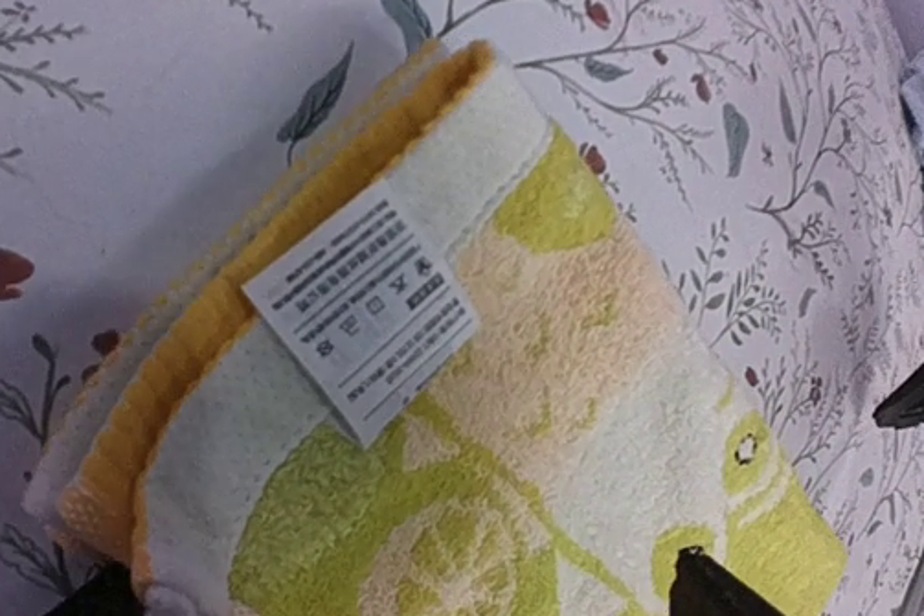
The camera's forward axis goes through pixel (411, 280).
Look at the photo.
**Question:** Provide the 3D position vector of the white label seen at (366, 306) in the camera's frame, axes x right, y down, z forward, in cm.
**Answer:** (-0.8, 0.5, 11.2)

